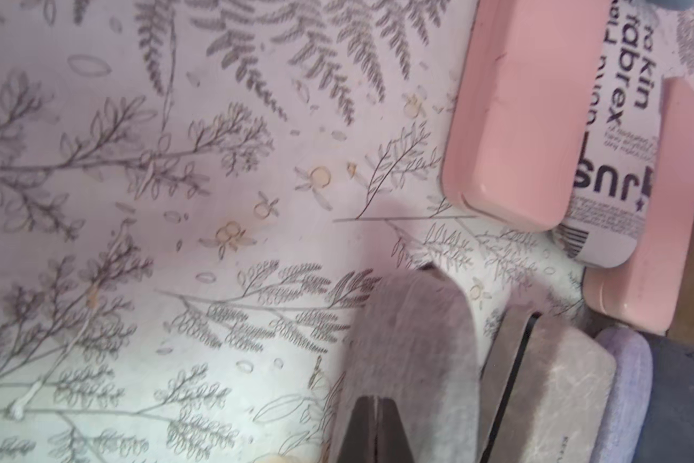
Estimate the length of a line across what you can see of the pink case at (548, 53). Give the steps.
Physical size: about 6.9 cm
Edge pixels: (471, 37), (596, 63)
Size in the image = sqrt((596 - 471)^2 + (63 - 37)^2) = 128 px
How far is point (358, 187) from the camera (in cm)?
16.3
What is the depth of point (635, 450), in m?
0.23
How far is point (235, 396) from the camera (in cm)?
14.1
